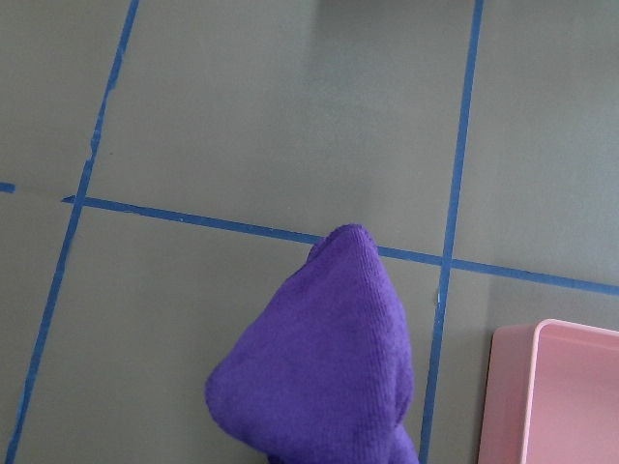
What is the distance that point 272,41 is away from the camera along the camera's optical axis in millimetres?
523

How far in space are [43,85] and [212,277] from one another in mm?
296

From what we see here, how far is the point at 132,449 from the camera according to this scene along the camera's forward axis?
0.446 meters

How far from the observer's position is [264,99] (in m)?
0.511

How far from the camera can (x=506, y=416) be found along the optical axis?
40.1 centimetres

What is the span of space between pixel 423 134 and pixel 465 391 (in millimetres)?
281

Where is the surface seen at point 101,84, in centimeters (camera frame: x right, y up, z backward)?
(-23.9, 16.7, -50.9)

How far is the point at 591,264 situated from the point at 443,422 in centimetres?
23.6

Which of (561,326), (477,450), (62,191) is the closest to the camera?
(561,326)

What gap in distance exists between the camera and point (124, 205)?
1.596 ft

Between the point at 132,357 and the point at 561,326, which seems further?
the point at 132,357

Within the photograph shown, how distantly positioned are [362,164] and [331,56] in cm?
13.5

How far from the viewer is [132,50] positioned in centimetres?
51.7

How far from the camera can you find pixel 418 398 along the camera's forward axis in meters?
0.461

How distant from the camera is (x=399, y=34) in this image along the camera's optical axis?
0.529m

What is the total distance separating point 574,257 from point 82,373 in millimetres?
535

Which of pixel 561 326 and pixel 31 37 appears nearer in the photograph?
pixel 561 326

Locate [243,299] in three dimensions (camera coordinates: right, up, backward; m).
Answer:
(-0.071, -0.073, -0.473)

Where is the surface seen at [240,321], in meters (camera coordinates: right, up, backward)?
(-0.074, -0.095, -0.469)

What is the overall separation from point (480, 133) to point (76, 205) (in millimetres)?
455

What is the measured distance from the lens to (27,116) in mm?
501

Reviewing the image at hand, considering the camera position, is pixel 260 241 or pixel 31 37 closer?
pixel 260 241

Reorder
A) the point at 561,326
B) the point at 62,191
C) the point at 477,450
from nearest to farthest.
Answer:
the point at 561,326
the point at 477,450
the point at 62,191
